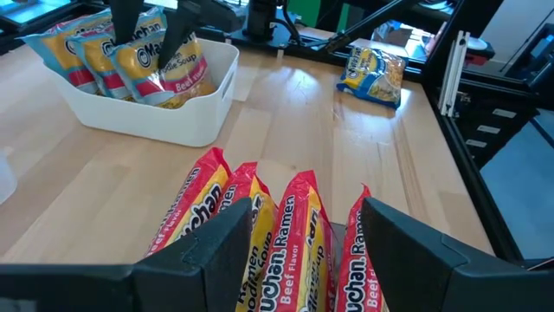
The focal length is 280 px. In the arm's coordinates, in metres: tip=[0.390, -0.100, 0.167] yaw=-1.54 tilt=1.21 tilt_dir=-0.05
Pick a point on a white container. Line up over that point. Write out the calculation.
White container: at (147, 113)
Where the gripper would land: (273, 288)
Gap right in the image ~ -0.145 m
Gap up in the image ~ 0.214 m
Image right, in the arm's axes = (cos(yaw), sin(yaw)) = (cos(-1.54), sin(-1.54)) = (0.031, -1.000)
Image up, in the arm's axes = (-sin(yaw), cos(yaw)) = (1.000, 0.031)
Move = gap right * image right + gap up * image up = -0.145 * (0.031, -1.000) + 0.214 * (1.000, 0.031) = (0.210, 0.152) m
Target = tip + move = (0.390, -0.100) + (0.210, 0.152) = (0.600, 0.052) m
Length of the move = sqrt(0.210**2 + 0.152**2) = 0.259 m
Lined up before moving (within 0.02 m)? 0.259 >= 0.02, so no
